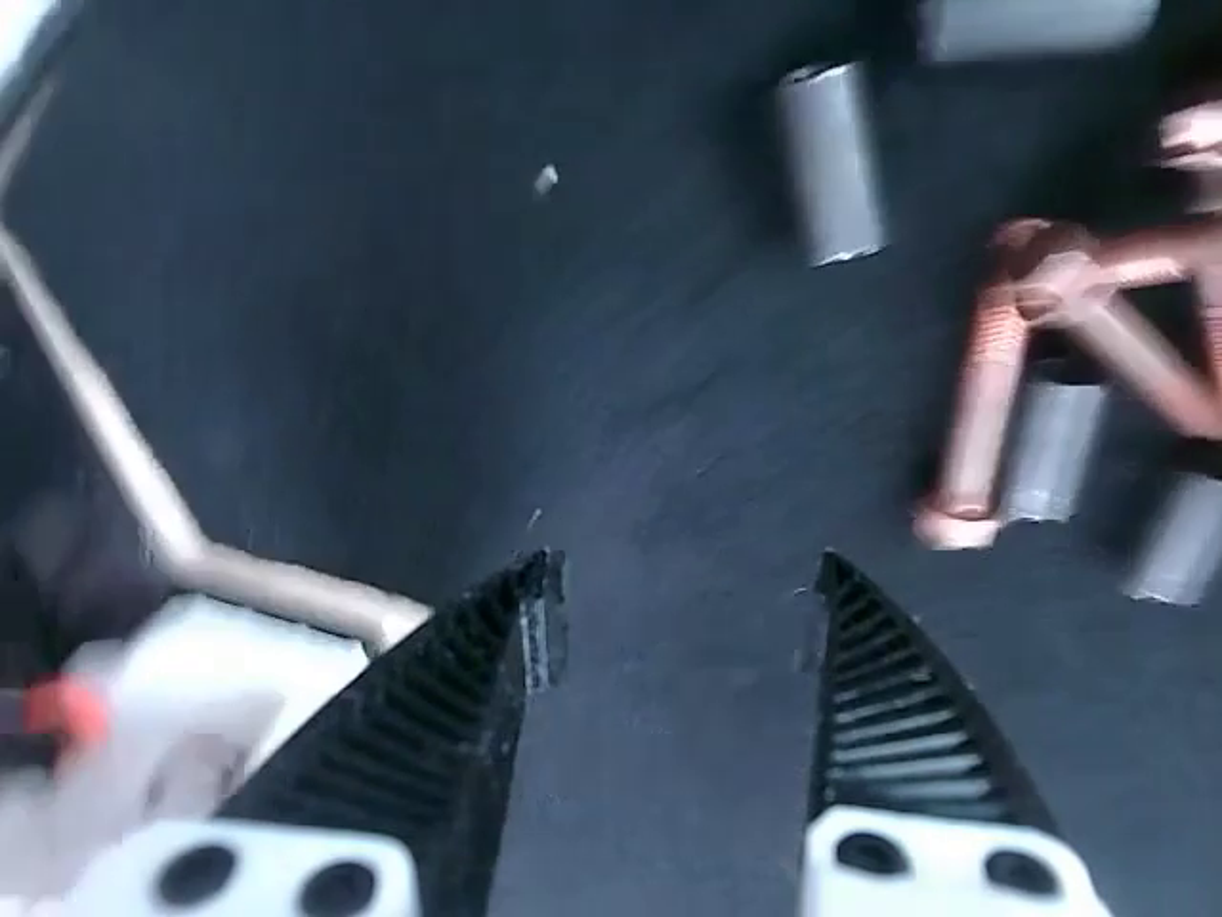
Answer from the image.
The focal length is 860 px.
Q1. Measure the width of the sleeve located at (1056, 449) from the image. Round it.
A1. About 2 centimetres

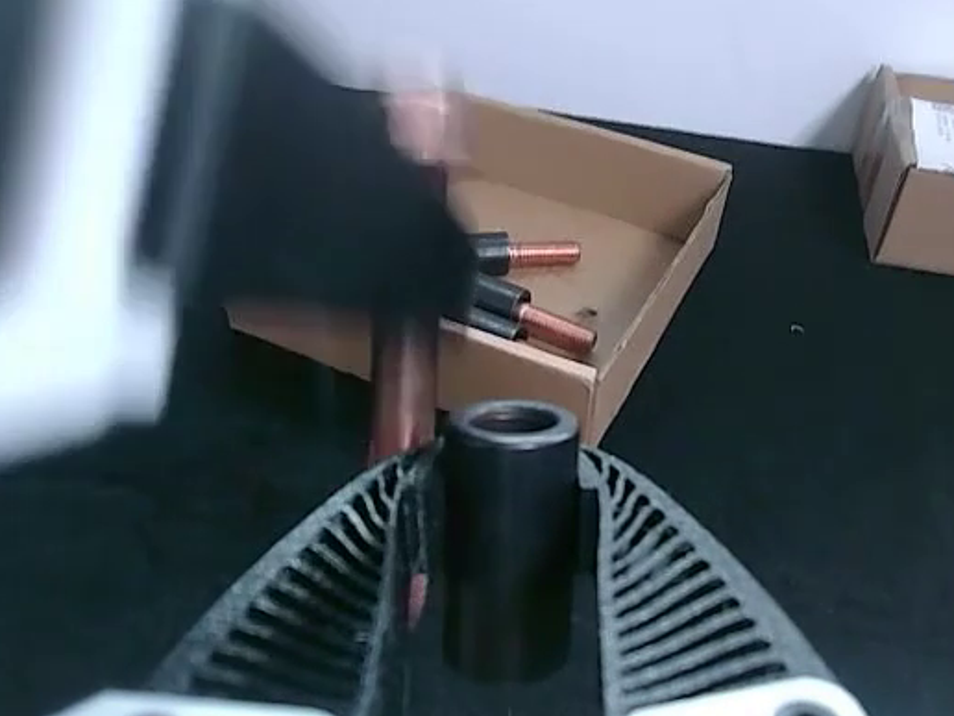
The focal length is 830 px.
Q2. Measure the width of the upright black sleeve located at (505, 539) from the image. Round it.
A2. About 2 centimetres

